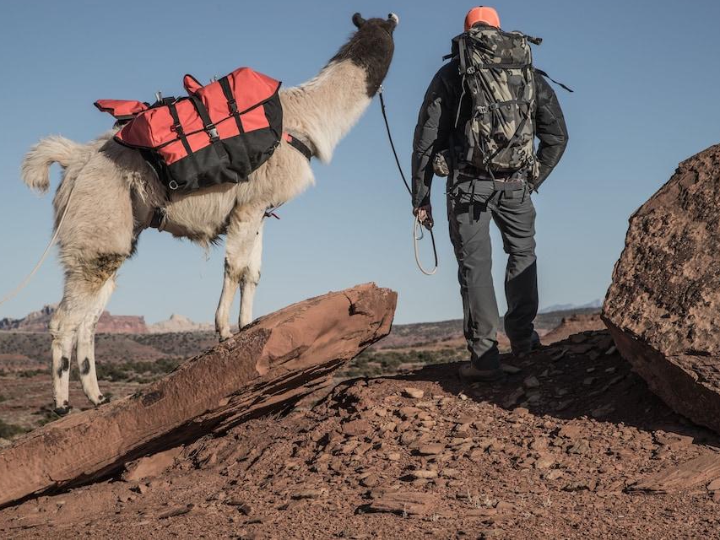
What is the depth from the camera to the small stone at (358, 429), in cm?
616.0
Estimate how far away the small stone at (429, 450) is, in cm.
557.4
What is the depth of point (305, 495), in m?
5.086
